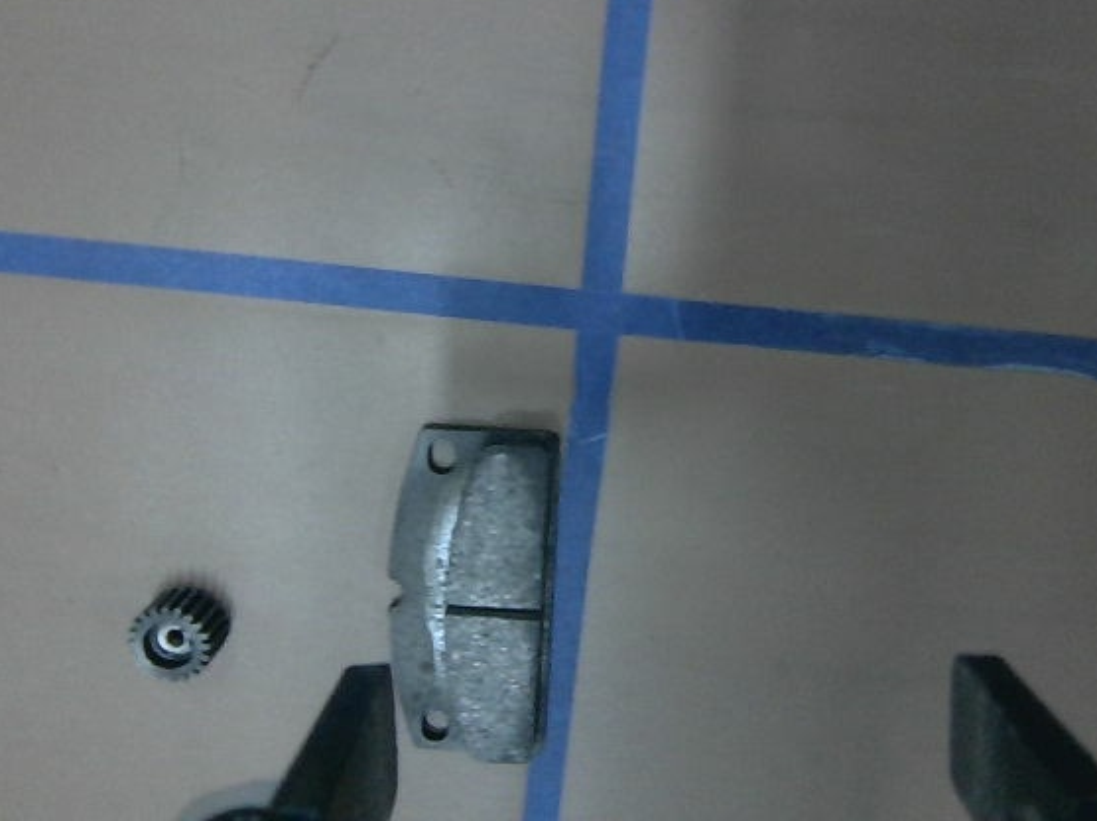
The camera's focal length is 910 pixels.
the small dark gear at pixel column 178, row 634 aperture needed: 2.4 cm.
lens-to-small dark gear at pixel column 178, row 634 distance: 23.8 cm.
